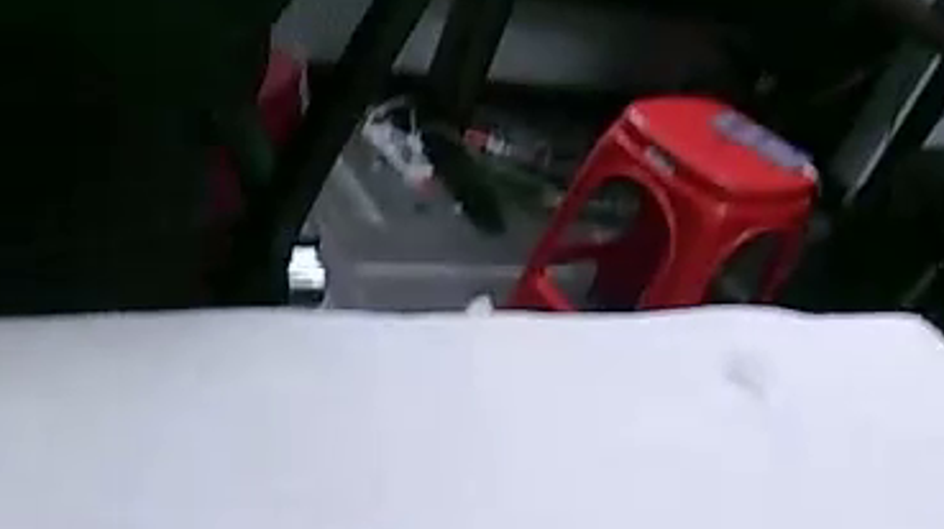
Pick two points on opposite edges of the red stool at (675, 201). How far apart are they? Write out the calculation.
Actual size ≈ 31.7 cm
Edges: (561, 205), (811, 198)
Size in pixels = √((811 − 561)² + (205 − 198)²) = 250 px
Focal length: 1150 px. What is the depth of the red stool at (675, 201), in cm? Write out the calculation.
Distance from the camera = focal length × actual size / size in pixels = 1150 × 31.7 / 250 = 145.8 cm
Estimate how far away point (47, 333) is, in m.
0.461
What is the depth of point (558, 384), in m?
0.511
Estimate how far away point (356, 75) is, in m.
0.588
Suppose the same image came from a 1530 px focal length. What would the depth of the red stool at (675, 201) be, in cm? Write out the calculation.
Distance from the camera = focal length × actual size / size in pixels = 1530 × 31.7 / 250 = 194.0 cm
